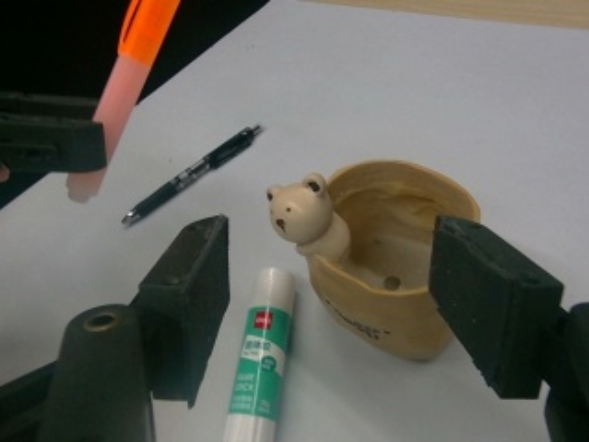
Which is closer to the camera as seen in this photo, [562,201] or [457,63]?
[562,201]

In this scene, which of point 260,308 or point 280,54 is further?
point 280,54

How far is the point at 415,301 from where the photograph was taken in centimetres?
15.0

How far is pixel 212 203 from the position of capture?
0.33m

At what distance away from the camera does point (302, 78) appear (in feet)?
1.32

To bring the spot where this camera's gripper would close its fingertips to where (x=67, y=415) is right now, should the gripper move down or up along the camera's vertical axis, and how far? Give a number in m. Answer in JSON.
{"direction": "down", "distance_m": 0.017}

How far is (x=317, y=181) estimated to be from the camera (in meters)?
0.16

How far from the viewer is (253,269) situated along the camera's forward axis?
27.4cm

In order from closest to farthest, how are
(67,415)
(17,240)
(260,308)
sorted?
(67,415) → (260,308) → (17,240)

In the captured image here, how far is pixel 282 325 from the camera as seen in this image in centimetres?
22.2

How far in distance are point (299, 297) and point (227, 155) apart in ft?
0.53

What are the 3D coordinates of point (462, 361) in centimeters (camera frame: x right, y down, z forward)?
(8.3, 7.0, 19.7)

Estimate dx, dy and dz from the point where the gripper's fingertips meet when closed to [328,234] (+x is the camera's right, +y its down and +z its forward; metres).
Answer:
(0.005, -0.001, 0.054)

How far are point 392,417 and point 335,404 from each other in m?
0.03

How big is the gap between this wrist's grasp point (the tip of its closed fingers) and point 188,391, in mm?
55

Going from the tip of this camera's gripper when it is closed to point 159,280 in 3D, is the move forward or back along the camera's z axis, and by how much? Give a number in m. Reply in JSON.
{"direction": "back", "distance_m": 0.041}

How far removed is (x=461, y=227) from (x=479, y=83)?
27.0 cm

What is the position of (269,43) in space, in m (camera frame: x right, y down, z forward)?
(-0.029, -0.209, 0.470)

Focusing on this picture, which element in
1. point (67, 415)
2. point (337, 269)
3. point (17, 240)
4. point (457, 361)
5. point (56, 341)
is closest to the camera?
point (67, 415)

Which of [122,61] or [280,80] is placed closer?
[122,61]

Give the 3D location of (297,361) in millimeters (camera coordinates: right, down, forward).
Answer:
(2, 79, 224)

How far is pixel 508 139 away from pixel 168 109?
0.34 meters

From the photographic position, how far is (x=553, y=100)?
11.04 inches

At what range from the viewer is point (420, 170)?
179 millimetres

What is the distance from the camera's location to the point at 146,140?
42.1 cm

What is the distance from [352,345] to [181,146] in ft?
0.88

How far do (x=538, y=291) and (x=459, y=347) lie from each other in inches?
5.86
